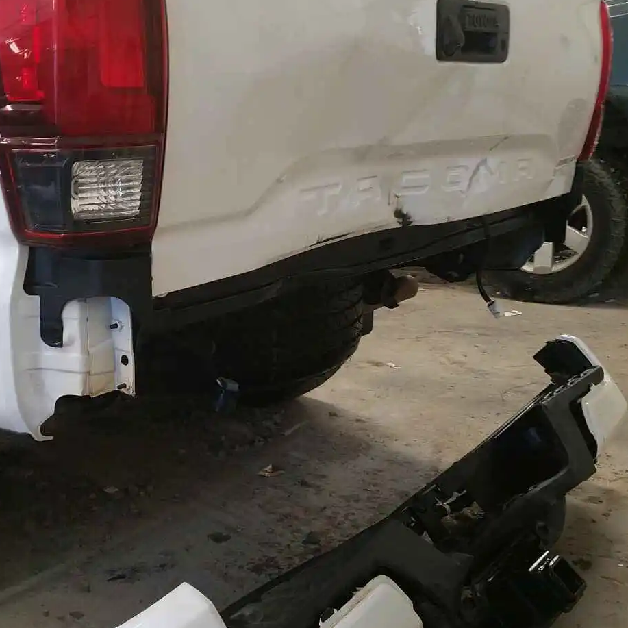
Could you tell me the width of the clear reverse light lens located at 107,190? No need to be exact. Use a full sentence.
A grasp on the clear reverse light lens located at 107,190 requires a jaw opening of about 0.1 metres.

Depth to the clear reverse light lens located at 107,190, please. No need to be exact. Use a full sentence.
The clear reverse light lens located at 107,190 lies at roughly 1.6 metres from the camera.

Estimate the true distance between the clear reverse light lens located at 107,190 and the tail light housing located at 602,84. No need to be exact. Use a full sentence.
Measured point to point, the clear reverse light lens located at 107,190 and the tail light housing located at 602,84 are 1.4 metres apart.

